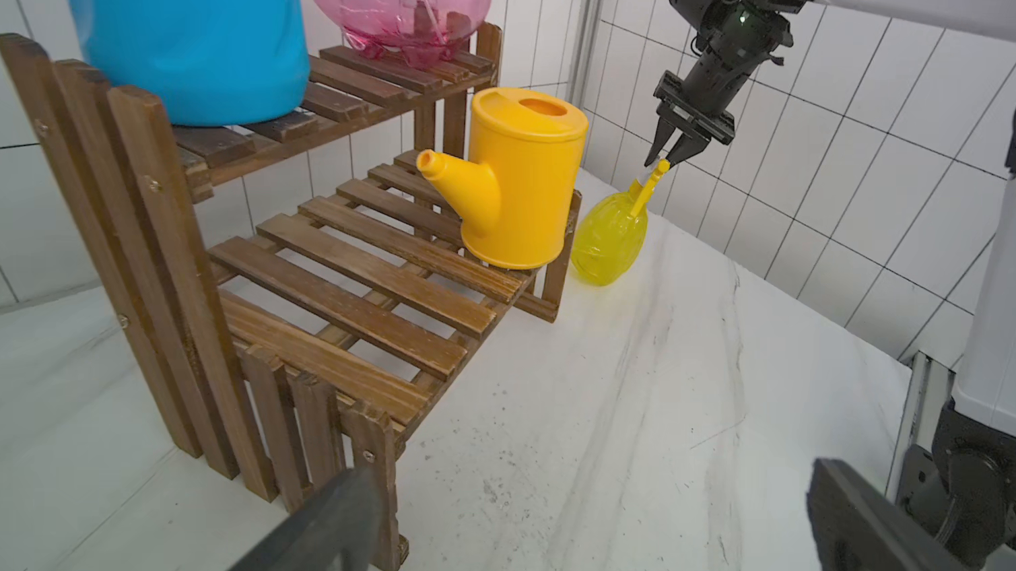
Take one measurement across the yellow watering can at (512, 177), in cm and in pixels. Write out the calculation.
Real size ≈ 12.4 cm
Endpoints: (417, 158), (572, 190)
Apparent size = √((572 - 417)² + (190 - 158)²) = 158 px
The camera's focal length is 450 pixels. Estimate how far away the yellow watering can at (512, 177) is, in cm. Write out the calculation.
Depth = focal length × real size / apparent size = 450 × 12.4 / 158 = 35.3 cm
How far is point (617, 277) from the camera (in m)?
0.643
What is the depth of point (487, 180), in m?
0.346
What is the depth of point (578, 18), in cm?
85.7
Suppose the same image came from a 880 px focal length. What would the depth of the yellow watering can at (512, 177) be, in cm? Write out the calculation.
Depth = focal length × real size / apparent size = 880 × 12.4 / 158 = 69.1 cm
